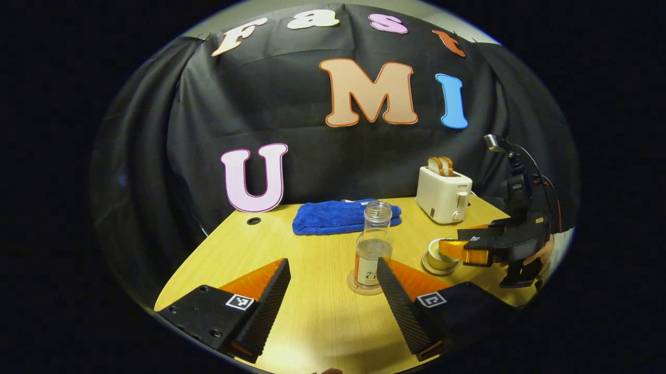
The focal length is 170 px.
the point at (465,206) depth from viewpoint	39.2 cm.
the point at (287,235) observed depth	44.4 cm.
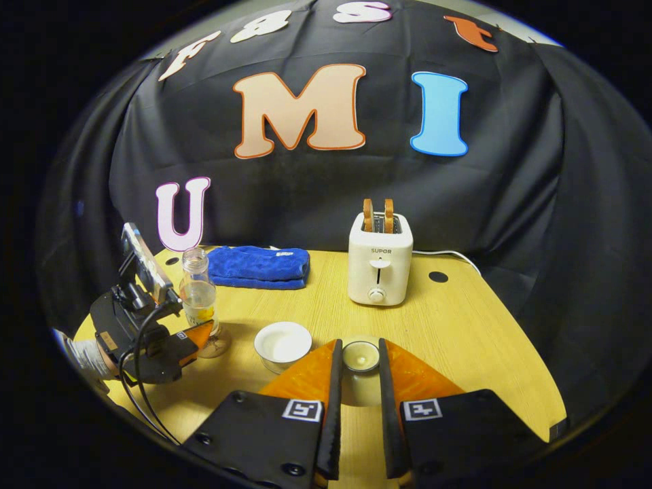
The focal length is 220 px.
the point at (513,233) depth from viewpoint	47.6 cm.
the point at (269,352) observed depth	27.9 cm.
